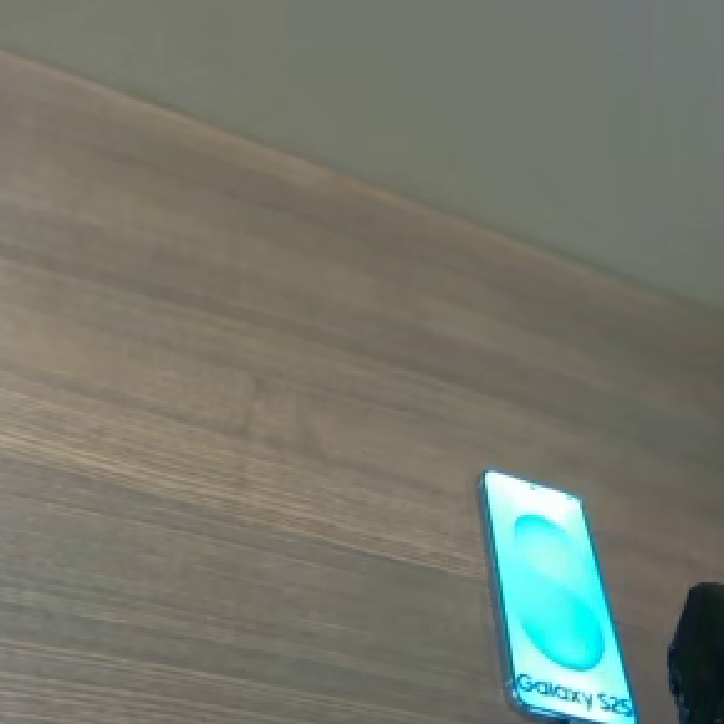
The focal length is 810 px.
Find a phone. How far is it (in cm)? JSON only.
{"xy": [553, 615], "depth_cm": 41.8}
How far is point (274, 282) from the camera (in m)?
0.548
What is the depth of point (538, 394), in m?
0.572
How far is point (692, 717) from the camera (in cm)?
9.2
